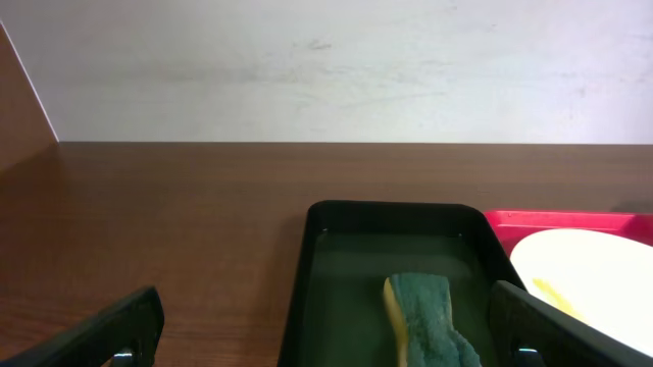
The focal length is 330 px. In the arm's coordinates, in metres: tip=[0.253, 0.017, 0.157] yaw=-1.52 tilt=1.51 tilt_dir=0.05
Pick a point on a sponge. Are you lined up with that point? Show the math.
Sponge: at (432, 346)
Going straight down, the gripper lands: below the image
Offset right in the image: about 0.073 m
Offset up in the image: about 0.078 m
Image right, in the arm's axes = (cos(yaw), sin(yaw)) = (cos(-1.52), sin(-1.52)) = (0.051, -0.999)
Image up, in the arm's axes = (-sin(yaw), cos(yaw)) = (0.999, 0.051)
Move = offset right * image right + offset up * image up = 0.073 * (0.051, -0.999) + 0.078 * (0.999, 0.051) = (0.082, -0.069) m
New position = tip + move = (0.253, 0.017) + (0.082, -0.069) = (0.335, -0.052) m
Distance to move = sqrt(0.082^2 + (-0.069)^2) = 0.107 m
Lined up (within 0.02 m)? 0.107 >= 0.02, so no
